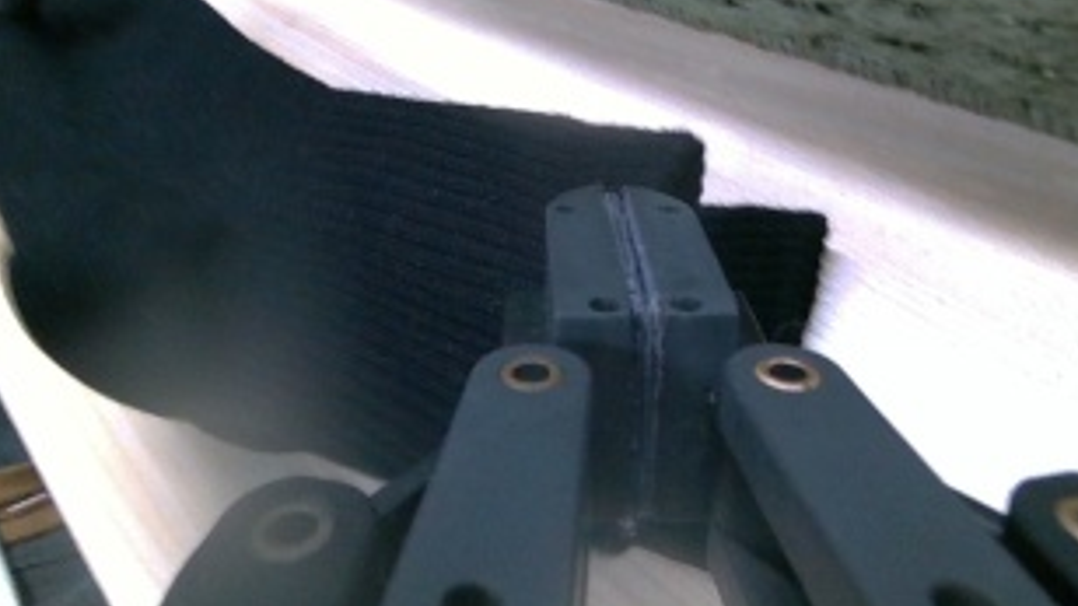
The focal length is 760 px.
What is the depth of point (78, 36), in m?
0.236
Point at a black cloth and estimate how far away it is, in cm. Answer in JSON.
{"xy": [274, 229], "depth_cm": 19.3}
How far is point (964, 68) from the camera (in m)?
0.157
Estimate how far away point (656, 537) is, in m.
0.081
